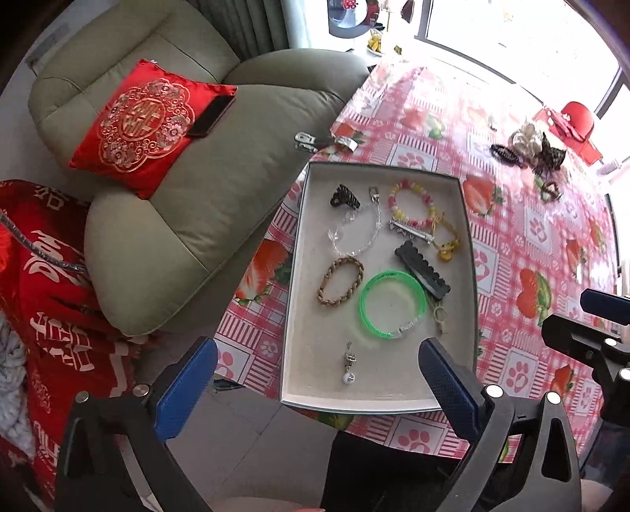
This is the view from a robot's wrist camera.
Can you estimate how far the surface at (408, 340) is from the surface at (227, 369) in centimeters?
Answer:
20.9 centimetres
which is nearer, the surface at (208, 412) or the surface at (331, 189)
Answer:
the surface at (331, 189)
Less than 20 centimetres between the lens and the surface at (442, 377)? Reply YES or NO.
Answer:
YES
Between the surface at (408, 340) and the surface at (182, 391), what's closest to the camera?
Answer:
the surface at (182, 391)
